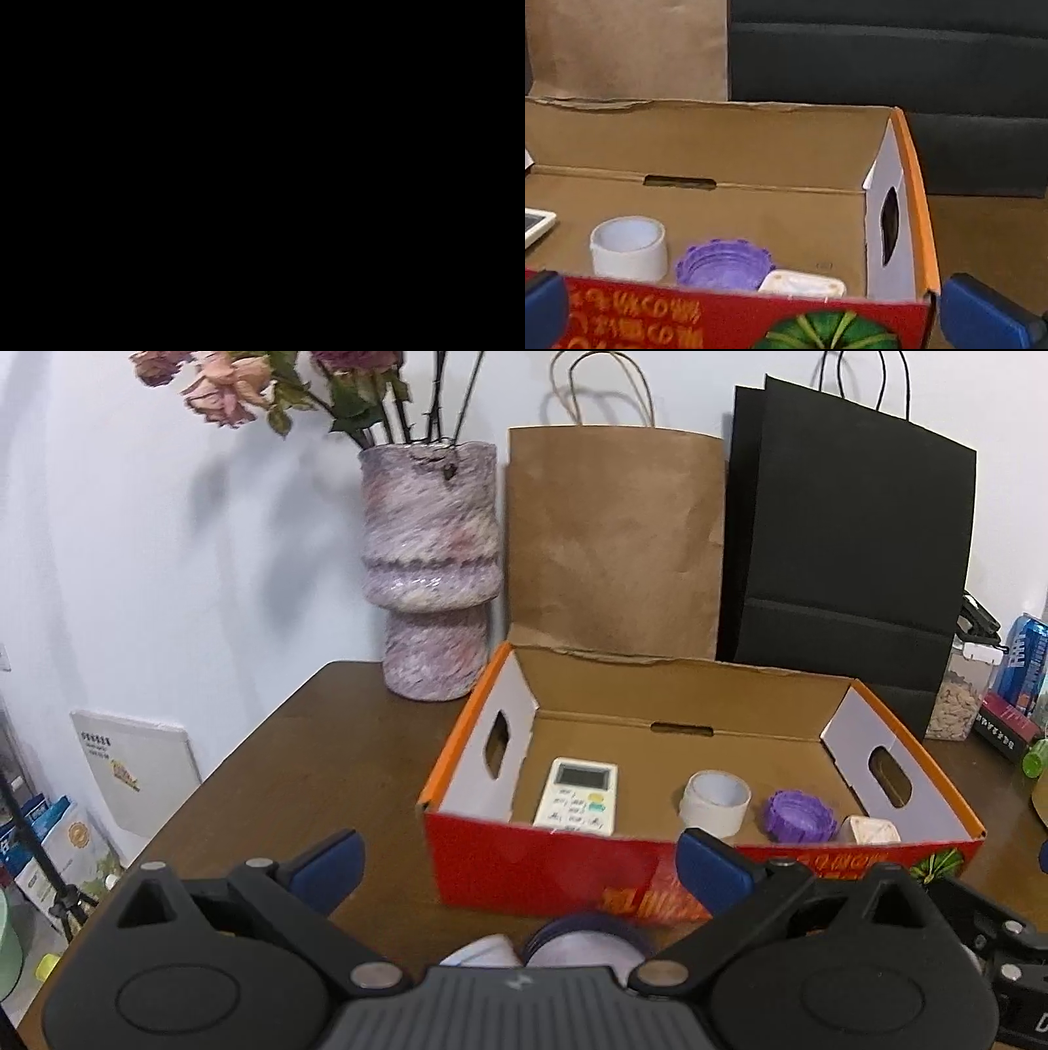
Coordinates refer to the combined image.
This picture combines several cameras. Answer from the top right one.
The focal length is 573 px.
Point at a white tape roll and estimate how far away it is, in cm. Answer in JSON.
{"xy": [629, 246], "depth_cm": 34.6}
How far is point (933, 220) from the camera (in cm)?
39.6
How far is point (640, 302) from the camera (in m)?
0.216
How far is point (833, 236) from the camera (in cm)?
38.0
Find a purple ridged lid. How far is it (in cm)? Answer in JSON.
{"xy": [723, 264], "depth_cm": 31.3}
